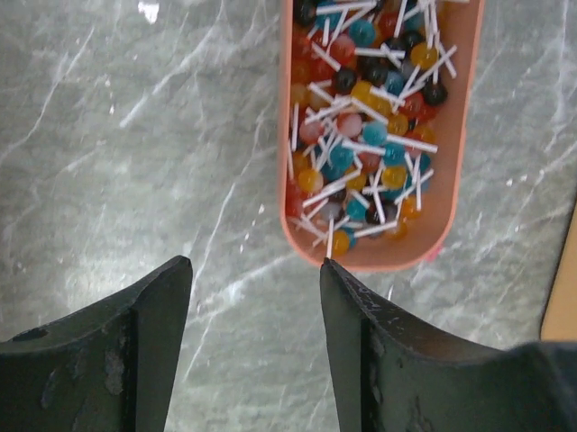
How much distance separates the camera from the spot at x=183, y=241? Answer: 0.257m
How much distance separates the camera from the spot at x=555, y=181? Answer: 0.280m
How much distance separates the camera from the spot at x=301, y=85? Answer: 0.223m
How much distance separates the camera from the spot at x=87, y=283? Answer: 0.255m
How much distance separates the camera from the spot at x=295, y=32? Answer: 0.215m
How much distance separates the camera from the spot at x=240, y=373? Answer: 0.285m
